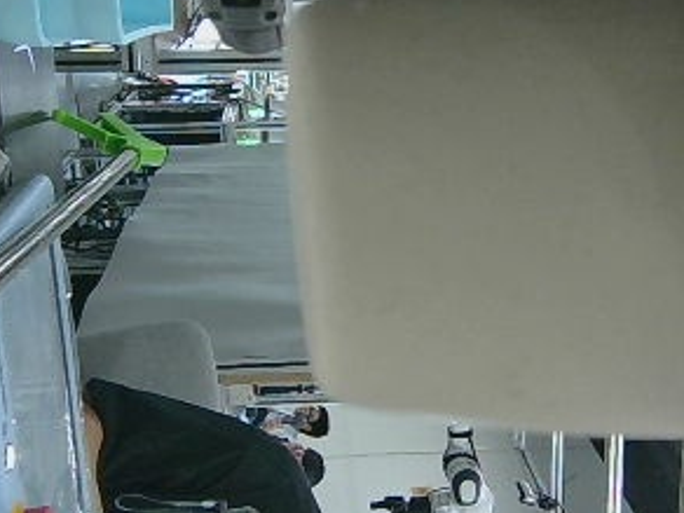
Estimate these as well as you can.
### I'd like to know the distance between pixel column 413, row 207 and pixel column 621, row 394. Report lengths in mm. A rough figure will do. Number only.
29

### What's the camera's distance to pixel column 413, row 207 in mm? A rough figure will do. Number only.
115

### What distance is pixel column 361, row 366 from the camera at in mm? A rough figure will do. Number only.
123

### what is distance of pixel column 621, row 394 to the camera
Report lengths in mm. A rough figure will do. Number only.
114

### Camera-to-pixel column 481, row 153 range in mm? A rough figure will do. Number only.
111

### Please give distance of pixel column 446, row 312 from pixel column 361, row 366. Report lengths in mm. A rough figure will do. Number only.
13

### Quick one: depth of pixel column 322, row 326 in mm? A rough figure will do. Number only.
124

